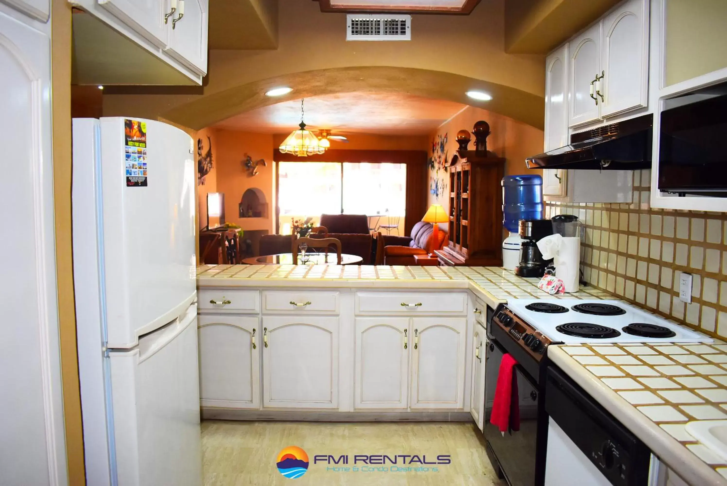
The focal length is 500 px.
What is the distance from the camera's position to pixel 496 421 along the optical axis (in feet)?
6.69

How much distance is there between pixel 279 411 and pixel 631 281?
6.53ft

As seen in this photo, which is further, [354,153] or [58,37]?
[354,153]

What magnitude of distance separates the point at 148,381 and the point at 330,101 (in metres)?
5.12

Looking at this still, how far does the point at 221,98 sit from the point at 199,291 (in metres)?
1.17

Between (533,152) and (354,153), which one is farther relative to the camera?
(354,153)

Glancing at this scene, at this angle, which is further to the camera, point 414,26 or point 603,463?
point 414,26

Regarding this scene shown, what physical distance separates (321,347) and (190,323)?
105 centimetres

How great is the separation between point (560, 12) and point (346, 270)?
1.79m

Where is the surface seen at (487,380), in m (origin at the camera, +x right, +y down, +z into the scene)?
(0.61, 0.68, 2.48)

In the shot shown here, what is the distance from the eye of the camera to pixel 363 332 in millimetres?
2865

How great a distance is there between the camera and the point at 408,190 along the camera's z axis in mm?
9539

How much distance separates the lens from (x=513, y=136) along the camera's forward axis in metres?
4.48

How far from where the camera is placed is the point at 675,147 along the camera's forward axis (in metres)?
1.48

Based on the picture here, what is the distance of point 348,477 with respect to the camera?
2441 millimetres

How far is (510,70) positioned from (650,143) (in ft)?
4.41

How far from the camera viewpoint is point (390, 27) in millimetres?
2883

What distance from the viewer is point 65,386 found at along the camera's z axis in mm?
1341

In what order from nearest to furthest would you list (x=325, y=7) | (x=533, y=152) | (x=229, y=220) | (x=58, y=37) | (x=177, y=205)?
1. (x=58, y=37)
2. (x=177, y=205)
3. (x=325, y=7)
4. (x=533, y=152)
5. (x=229, y=220)

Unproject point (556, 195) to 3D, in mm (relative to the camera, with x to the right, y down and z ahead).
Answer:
(993, -241, 2572)

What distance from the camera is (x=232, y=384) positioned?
2.89 metres

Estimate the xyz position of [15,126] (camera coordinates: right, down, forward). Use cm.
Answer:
(-77, -26, 111)

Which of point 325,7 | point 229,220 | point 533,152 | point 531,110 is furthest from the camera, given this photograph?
point 229,220
